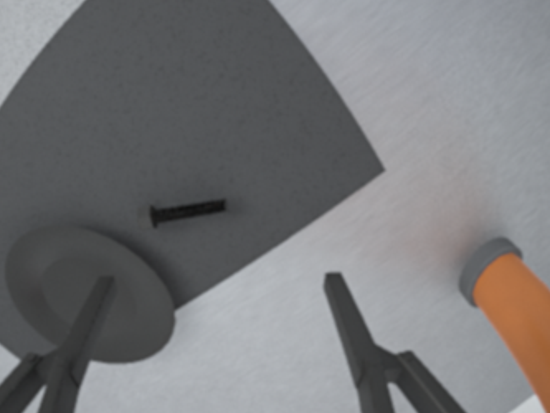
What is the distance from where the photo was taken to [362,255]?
0.308 meters

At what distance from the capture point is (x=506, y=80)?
246 mm

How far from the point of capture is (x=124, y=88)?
8.34 inches

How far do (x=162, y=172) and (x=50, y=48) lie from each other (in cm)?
13.5

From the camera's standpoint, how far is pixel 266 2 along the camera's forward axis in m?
0.200

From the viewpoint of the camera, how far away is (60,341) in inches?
11.82

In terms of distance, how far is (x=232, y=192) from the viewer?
0.260 m

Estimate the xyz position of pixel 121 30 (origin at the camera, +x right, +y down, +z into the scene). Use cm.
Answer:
(-10.5, -12.6, 19.3)

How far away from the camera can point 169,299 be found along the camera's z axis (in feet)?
0.929

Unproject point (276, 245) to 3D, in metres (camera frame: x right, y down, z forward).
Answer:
(0.002, 0.034, 0.287)

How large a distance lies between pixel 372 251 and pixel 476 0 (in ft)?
0.826

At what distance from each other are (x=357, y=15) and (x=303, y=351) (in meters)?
0.343

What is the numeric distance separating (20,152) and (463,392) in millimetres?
762

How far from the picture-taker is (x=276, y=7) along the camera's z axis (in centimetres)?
20.4
